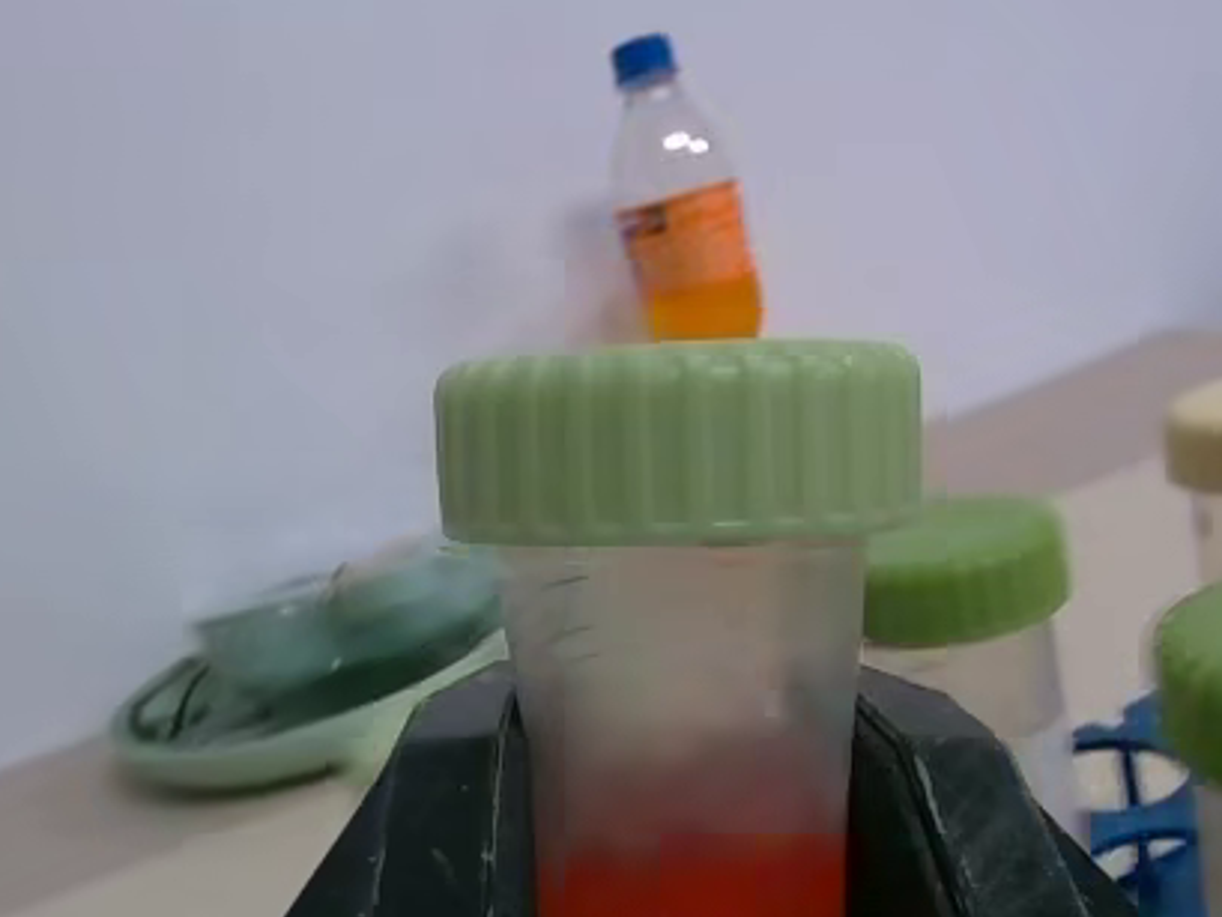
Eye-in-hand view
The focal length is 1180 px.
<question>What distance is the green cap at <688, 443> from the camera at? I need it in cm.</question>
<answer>The depth is 7.1 centimeters.</answer>
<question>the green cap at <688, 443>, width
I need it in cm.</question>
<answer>About 1.2 centimeters across.</answer>
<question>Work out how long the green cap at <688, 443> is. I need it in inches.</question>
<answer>That's around 1.2 inches.</answer>
